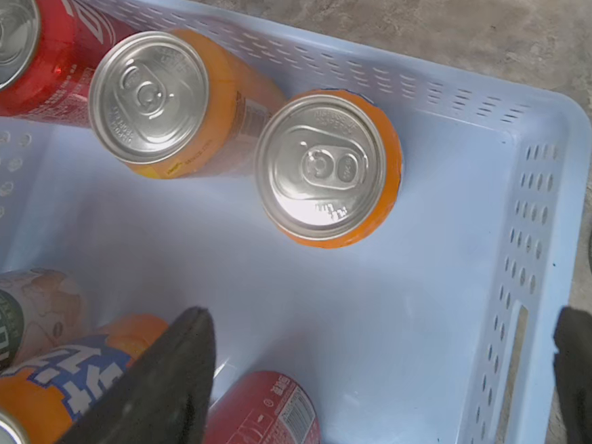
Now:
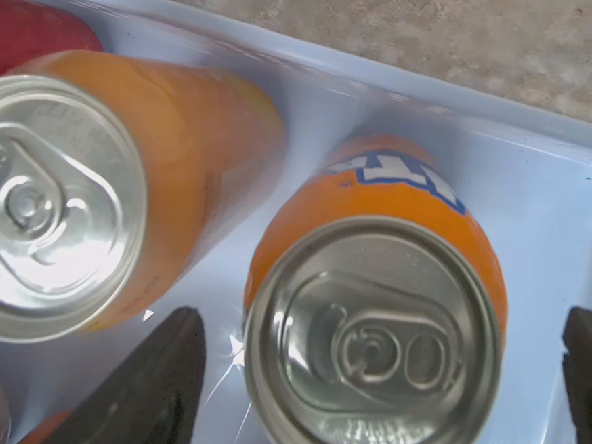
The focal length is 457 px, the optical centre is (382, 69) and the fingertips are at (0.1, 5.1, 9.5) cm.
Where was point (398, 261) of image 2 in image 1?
[335, 120]
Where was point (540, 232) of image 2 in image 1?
[470, 182]
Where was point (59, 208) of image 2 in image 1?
[165, 97]
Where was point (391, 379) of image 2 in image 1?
[329, 180]
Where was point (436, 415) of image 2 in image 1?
[352, 199]
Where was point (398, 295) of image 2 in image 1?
[334, 138]
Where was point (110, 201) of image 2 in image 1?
[190, 96]
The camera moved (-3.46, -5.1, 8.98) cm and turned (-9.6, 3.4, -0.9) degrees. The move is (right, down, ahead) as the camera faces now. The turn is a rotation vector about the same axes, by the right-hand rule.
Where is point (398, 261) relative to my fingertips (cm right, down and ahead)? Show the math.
In image 1: (335, 120)
Lens distortion: small
Corrected for the turn = (335, 120) rotated by (9.6, -3.4, 0.9) degrees = (307, 42)
Parallax in y = 42 − 261 = -219 px
Pixels from centre = 42 − 69 = -27 px
Depth = (focal length × move down − pixels from centre × move ahead) ÷ parallax = (457 × (-5.1) − (-27) × 8.98) ÷ (-219) = (-2330.7 − (-242.46)) ÷ (-219) = -2088.24 ÷ (-219) = 9.5 cm
Right of the camera ≈ 0.3 cm
Down from the camera ≈ 3.7 cm
Offset = (right, down, depth) − fingertips = (0.3, 3.7, 9.5) − (0.1, 5.1, 9.5) = (0.2, -1.4, 0.0) cm
Would the fingertips close on that exact spot? maybe
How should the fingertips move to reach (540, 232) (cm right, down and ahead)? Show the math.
In image 1: (470, 182)
Lens distortion: small
Corrected for the turn = (470, 182) rotated by (9.6, -3.4, 0.9) degrees = (439, 104)
Parallax in y = 104 − 232 = -128 px
Pixels from centre = 104 − 69 = 35 px
Depth = (focal length × move down − pixels from centre × move ahead) ÷ parallax = (457 × (-5.1) − 35 × 8.98) ÷ (-128) = (-2330.7 − 314.3) ÷ (-128) = -2645 ÷ (-128) = 20.7 cm
Right of the camera ≈ 7.2 cm
Down from the camera ≈ 6.9 cm
Offset = (right, down, depth) − fingertips = (7.2, 6.9, 20.7) − (0.1, 5.1, 9.5) = (7.1, 1.8, 11.2) cm
Would the fingertips close on that exact spot? no
